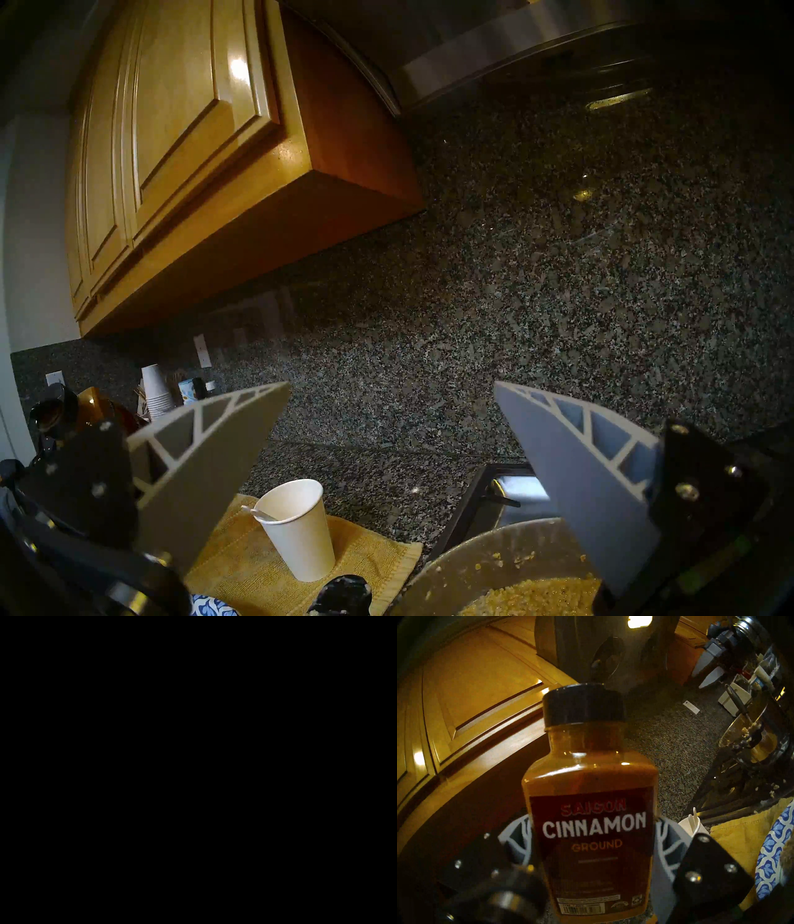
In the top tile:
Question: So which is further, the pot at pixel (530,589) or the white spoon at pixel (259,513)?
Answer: The white spoon lies farther out.

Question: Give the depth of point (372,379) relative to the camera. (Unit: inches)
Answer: Point (372,379) sits about 24.6 inches away.

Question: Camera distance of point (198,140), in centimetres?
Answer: Its depth is about 33.4 centimetres.

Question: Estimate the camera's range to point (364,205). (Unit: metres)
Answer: Around 0.421 metres.

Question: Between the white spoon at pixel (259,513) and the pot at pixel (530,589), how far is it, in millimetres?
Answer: Somewhere around 297 millimetres.

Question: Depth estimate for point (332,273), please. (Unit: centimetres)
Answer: The camera is 63.9 centimetres from point (332,273).

